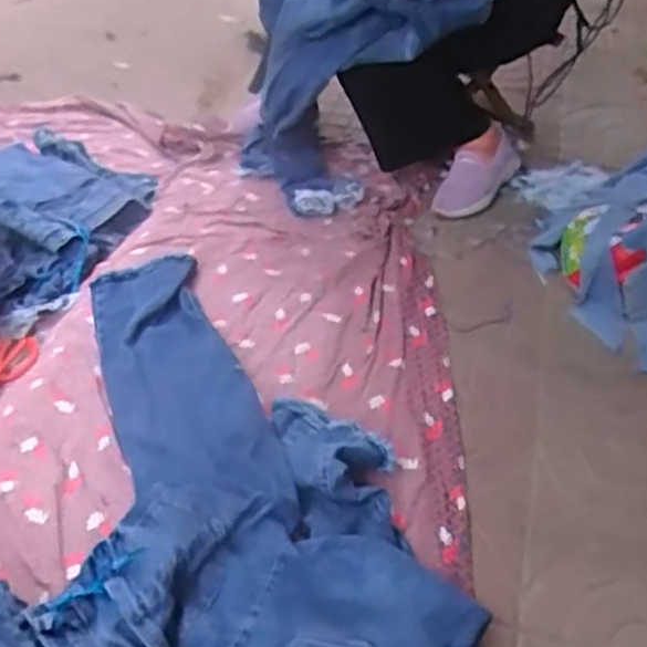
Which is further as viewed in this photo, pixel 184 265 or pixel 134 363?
pixel 184 265

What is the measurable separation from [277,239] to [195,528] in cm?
64.6

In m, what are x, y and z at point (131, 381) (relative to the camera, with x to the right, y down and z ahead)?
(-0.269, 0.080, 1.144)

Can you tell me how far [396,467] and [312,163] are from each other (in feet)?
2.502

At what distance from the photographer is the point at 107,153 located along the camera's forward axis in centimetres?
180.8

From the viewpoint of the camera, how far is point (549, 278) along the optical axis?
1.434 metres

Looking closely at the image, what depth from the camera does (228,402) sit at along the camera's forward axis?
1104 millimetres

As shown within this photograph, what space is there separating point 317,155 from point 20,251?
0.608m

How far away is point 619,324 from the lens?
1.310 metres

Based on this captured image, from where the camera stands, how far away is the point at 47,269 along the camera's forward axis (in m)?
1.366

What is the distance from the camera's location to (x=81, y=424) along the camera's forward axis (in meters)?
1.095

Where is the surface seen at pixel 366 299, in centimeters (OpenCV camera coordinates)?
(7.0, -4.0, 132.6)

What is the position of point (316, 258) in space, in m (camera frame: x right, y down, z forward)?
(-0.012, -0.113, 1.404)

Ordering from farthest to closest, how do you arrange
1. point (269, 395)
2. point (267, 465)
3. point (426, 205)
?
point (426, 205) → point (269, 395) → point (267, 465)

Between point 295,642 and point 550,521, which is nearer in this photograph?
point 295,642

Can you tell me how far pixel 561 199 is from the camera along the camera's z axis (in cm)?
161.4

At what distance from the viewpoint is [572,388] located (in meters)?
1.222

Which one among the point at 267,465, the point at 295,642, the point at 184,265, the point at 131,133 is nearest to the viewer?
the point at 295,642

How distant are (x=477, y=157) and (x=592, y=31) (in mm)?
525

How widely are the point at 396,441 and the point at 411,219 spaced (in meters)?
0.541

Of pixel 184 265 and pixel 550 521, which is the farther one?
pixel 184 265

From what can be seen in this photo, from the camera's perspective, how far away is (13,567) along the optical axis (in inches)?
37.16

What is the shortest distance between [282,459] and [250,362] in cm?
22.0
